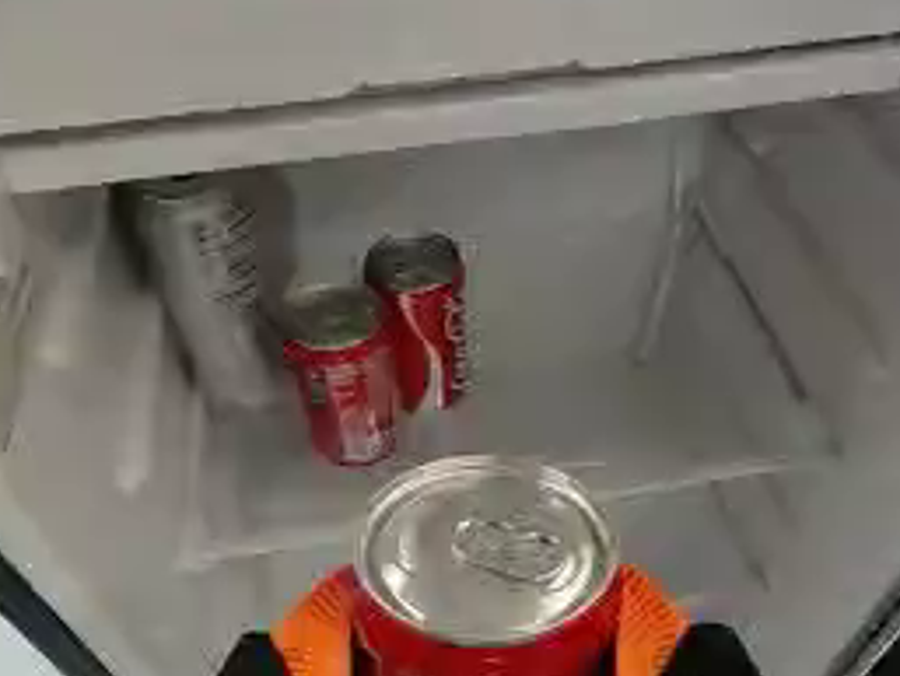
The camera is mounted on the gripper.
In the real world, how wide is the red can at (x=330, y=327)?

5.0 cm.

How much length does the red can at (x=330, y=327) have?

10.2 cm.

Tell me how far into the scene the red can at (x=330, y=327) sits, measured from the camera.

43.9 cm.

